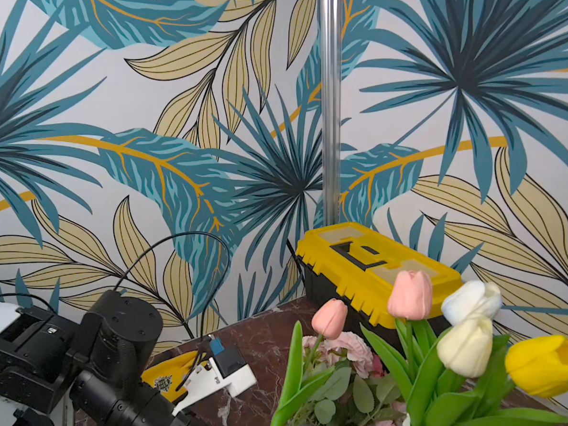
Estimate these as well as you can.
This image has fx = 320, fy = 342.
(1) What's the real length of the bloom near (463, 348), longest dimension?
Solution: Best guess, 4.3 centimetres.
